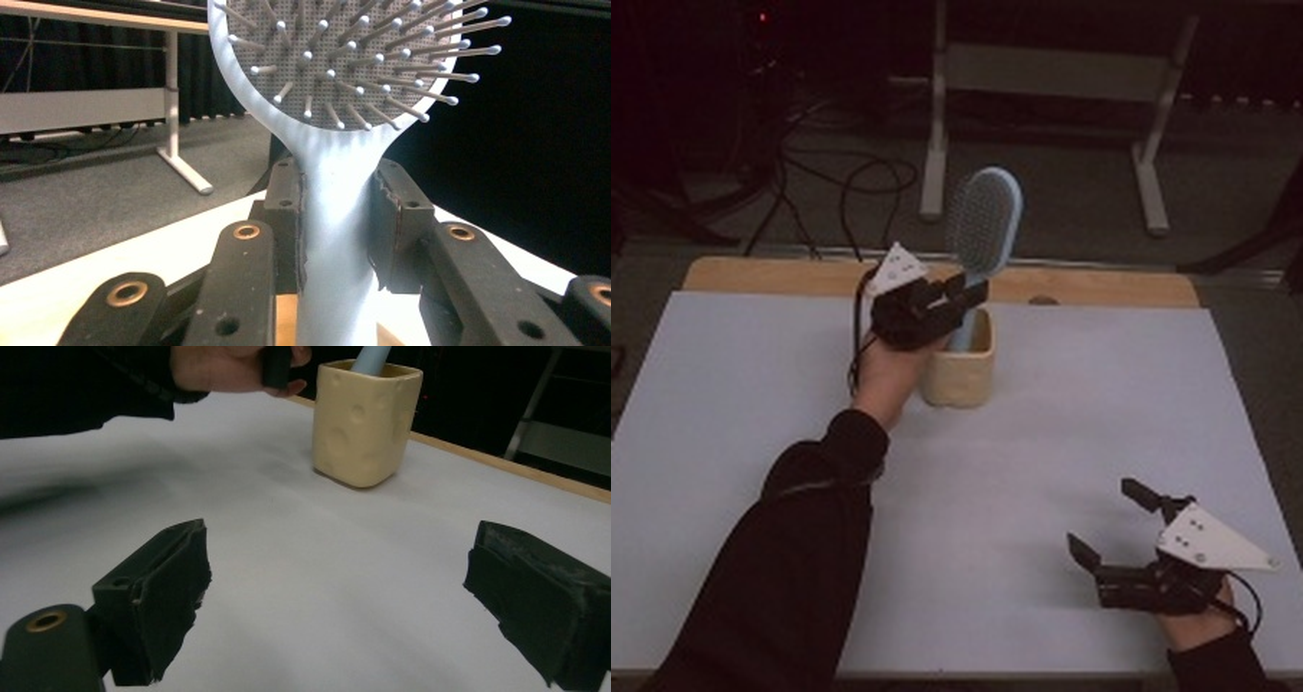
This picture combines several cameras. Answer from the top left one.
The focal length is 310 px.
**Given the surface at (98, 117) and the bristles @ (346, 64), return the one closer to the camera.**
The bristles @ (346, 64), by the look of it.

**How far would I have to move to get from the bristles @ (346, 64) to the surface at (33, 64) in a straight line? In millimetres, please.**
About 1737 millimetres, straight-line.

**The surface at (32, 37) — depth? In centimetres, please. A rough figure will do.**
The camera is 127 centimetres from the surface at (32, 37).

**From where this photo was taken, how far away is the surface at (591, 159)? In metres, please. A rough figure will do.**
Looks like 0.67 metres.

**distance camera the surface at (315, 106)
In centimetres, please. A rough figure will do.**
About 8 centimetres.

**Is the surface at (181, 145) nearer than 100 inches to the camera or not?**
Yes

